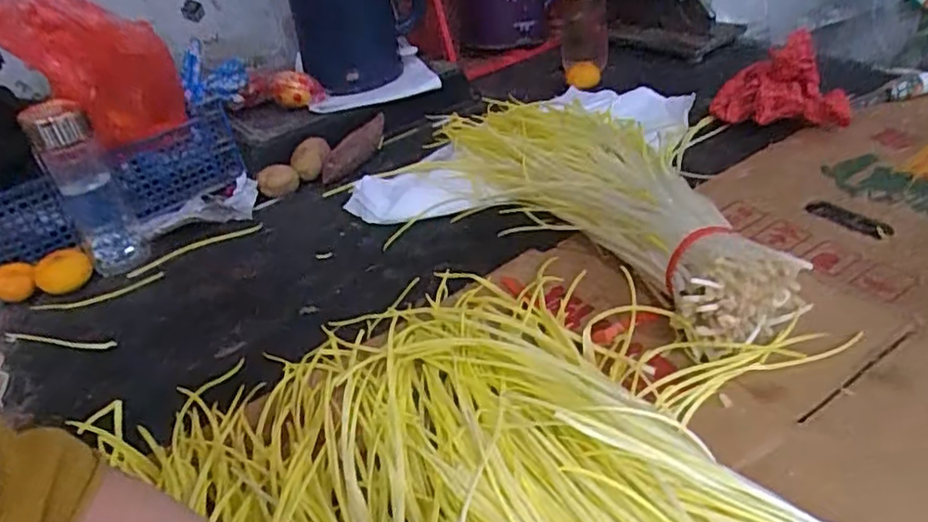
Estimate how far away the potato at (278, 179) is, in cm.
84.5
